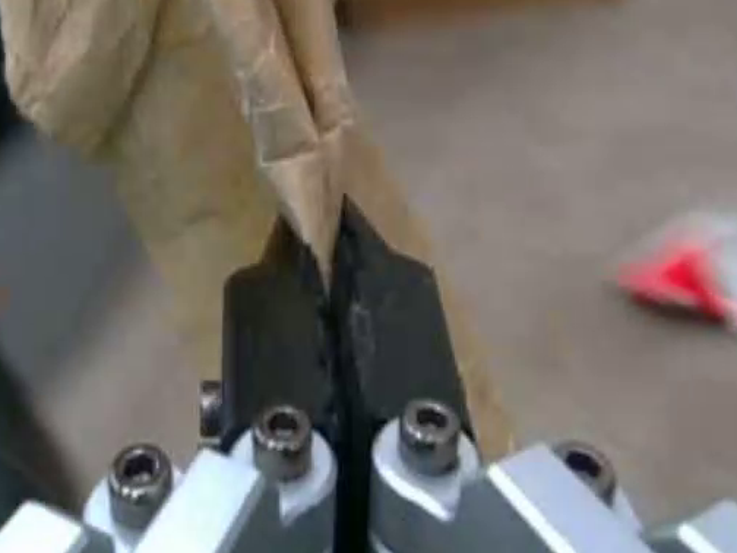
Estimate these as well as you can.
1. I want to know how far pixel (152,300) is from the camera.
(A) 850 millimetres
(B) 1852 millimetres
A
2. I'd like the distance from the camera to pixel (636,129).
(A) 785 millimetres
(B) 394 millimetres
(C) 197 millimetres
A
3. Note to self: check how much farther pixel (361,51) is from the camera than pixel (38,189).
(A) 430 millimetres
(B) 101 millimetres
(C) 208 millimetres
A
4. From where the camera is, is pixel (158,372) the more distant one compared to pixel (620,302)?
(A) Yes
(B) No
A
